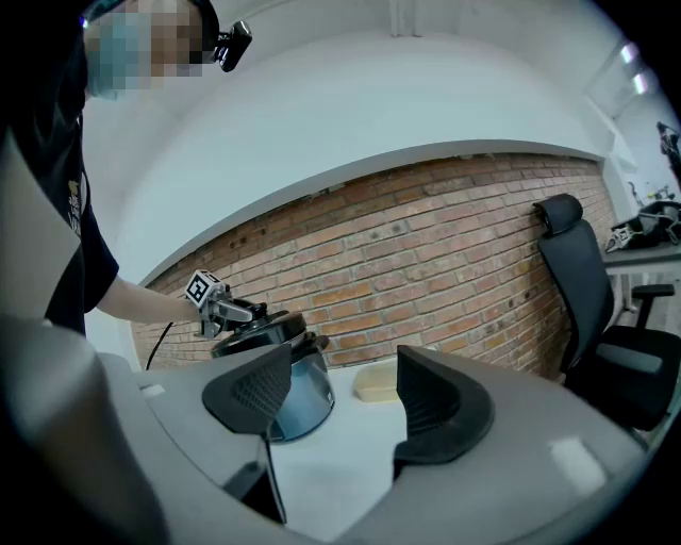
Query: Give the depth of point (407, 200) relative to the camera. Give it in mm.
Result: I'd estimate 570 mm.
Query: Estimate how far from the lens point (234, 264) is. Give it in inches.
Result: About 27.0 in.
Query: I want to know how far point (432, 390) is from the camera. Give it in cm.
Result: Roughly 6.0 cm from the viewpoint.
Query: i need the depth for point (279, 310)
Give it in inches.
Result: Somewhere near 24.7 in.
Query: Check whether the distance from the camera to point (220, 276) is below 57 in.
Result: Yes
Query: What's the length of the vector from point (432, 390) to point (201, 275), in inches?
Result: Estimated: 17.8 in.
